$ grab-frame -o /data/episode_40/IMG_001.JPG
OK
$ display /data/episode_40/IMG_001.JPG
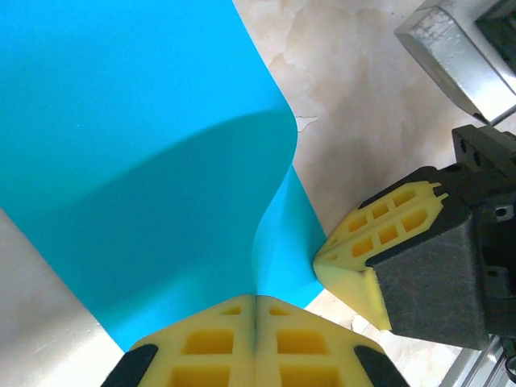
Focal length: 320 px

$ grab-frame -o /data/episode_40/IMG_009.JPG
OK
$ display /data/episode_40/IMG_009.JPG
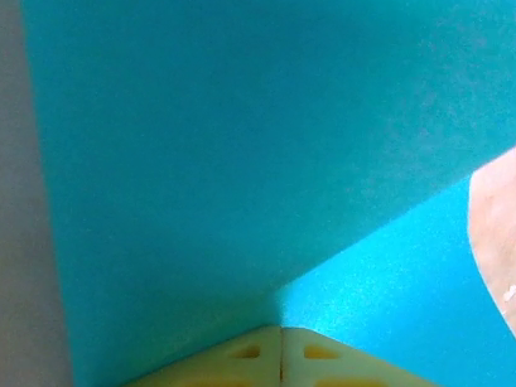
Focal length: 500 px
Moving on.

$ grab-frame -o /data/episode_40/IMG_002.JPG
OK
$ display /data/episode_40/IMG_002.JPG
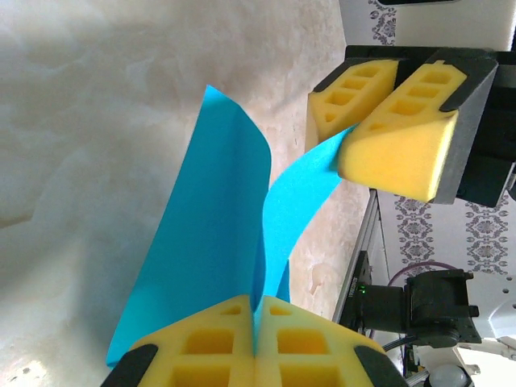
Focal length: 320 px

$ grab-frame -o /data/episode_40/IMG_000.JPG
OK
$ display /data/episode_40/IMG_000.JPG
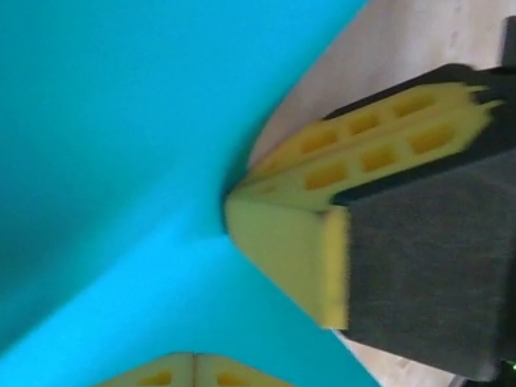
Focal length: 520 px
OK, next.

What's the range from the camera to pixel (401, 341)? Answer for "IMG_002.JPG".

Around 42.3 cm

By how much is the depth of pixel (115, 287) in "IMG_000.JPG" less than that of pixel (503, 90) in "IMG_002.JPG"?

2.5 cm

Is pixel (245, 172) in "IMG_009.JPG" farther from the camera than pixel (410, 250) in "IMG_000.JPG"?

No

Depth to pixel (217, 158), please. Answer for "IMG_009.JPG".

Around 7.1 cm

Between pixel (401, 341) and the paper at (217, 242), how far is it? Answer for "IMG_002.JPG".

Around 41.8 cm

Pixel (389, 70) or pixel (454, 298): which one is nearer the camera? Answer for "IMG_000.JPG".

Pixel (454, 298)

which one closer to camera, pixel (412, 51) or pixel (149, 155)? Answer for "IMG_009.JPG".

Pixel (149, 155)

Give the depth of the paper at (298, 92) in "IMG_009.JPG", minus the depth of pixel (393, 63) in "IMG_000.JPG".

-11.5 cm

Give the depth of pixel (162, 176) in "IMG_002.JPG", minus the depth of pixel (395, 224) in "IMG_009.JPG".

5.1 cm

